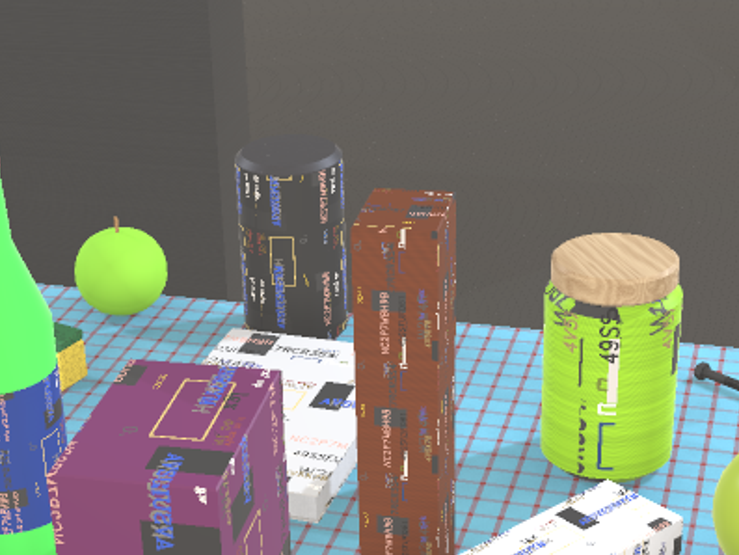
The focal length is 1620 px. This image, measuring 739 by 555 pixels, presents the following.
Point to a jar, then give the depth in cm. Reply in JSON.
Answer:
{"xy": [611, 356], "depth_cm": 83.2}

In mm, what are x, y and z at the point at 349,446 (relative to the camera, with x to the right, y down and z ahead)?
(-11, 91, 876)

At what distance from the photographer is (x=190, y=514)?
579 mm

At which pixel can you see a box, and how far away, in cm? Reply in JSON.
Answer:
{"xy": [404, 382], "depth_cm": 71.1}

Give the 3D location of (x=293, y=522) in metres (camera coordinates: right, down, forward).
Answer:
(-0.039, 0.127, 0.838)

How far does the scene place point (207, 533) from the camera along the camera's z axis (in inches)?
22.88

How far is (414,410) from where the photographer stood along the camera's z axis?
2.350ft

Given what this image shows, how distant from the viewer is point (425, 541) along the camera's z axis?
743 millimetres

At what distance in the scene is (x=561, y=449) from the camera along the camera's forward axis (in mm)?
867

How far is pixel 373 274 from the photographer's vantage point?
693 millimetres

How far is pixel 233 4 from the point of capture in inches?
86.24

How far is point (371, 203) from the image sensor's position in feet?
2.33

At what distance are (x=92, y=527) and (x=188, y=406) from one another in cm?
6.5
